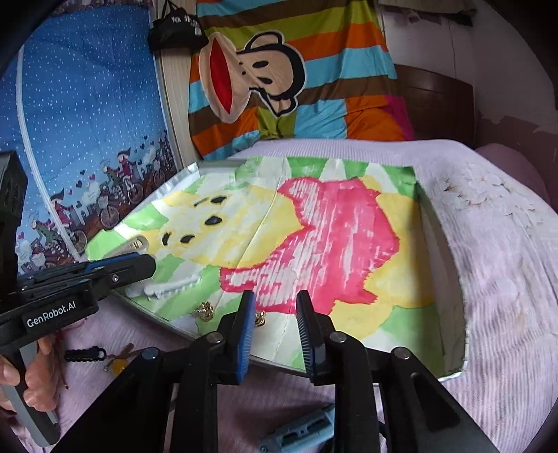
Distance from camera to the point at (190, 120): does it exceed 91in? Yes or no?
No

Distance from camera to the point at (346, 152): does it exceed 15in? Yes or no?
No

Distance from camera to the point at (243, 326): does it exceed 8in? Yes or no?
No

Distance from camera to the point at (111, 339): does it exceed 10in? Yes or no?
No

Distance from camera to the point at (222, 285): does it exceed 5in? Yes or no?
Yes

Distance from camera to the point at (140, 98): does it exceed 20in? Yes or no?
Yes

